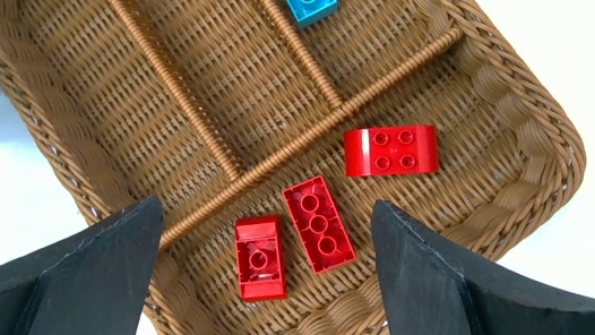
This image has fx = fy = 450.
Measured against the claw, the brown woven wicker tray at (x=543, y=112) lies right.
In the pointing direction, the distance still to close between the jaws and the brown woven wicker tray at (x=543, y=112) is 11.2 centimetres.
